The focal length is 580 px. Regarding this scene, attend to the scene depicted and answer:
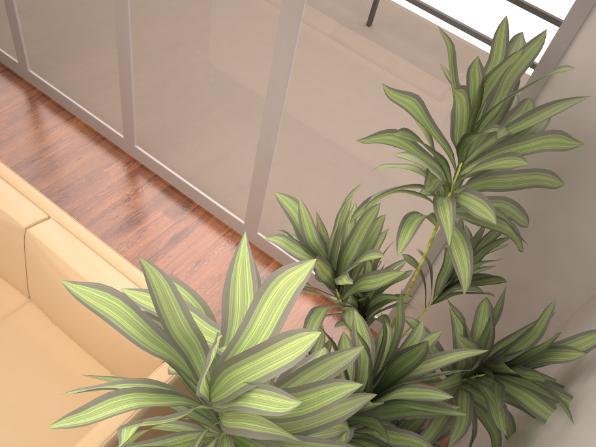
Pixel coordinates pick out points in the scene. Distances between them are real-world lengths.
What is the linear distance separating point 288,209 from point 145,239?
1.81 metres

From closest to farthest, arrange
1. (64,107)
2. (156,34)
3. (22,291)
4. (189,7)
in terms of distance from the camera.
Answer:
(22,291), (189,7), (156,34), (64,107)

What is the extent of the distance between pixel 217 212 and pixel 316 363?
2.63 m

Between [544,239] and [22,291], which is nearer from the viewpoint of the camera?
[544,239]

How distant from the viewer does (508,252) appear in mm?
2468

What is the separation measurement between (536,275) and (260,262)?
1617 mm

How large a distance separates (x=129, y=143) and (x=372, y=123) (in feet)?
6.19

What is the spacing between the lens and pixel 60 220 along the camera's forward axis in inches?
95.6

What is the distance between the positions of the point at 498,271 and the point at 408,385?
115cm

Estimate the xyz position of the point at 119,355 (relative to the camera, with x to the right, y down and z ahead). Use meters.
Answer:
(-0.73, 0.54, 2.29)

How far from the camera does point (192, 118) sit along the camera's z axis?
3.25m

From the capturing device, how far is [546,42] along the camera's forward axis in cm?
194

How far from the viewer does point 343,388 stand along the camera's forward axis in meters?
0.93

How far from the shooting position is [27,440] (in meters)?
2.16

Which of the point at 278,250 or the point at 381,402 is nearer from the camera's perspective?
the point at 381,402

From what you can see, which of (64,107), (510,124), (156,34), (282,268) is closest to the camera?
(282,268)

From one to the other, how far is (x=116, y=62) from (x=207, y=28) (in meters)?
0.85

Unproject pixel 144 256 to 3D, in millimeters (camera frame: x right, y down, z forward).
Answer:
(-903, 192, 3357)

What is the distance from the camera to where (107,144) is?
12.8ft

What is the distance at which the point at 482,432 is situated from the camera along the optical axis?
8.02 ft

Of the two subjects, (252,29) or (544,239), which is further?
(252,29)

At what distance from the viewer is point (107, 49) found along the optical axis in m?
3.37

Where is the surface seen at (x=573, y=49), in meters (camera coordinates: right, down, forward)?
(0.87, -0.54, 1.91)
